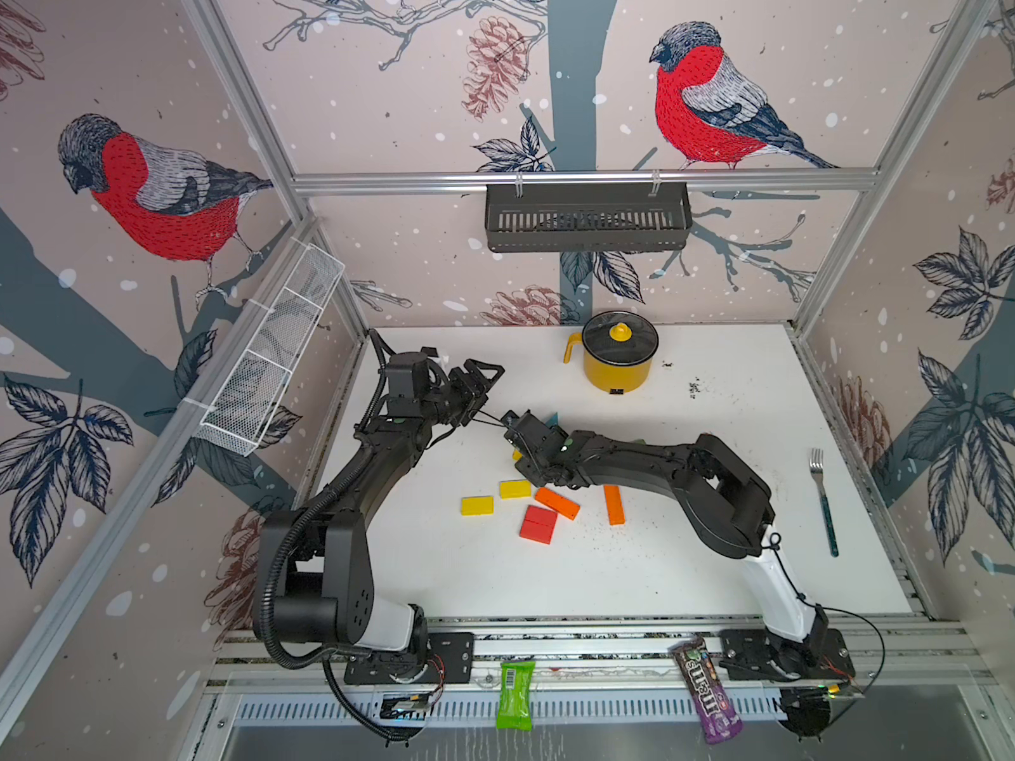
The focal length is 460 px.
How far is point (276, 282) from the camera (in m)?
0.839
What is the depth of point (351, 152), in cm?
92.5
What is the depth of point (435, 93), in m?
0.865
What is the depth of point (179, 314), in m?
0.702
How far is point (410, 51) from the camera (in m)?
0.797
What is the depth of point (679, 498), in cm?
53.8
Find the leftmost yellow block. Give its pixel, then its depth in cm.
(478, 505), 92.0 cm
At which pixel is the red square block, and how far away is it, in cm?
(538, 524), 90.7 cm
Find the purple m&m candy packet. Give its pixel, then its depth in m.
(720, 721), 0.682 m
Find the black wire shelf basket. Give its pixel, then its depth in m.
(556, 217), 1.075 m
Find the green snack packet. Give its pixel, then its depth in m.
(516, 678), 0.716 m
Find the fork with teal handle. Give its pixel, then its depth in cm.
(816, 455), 96.2 cm
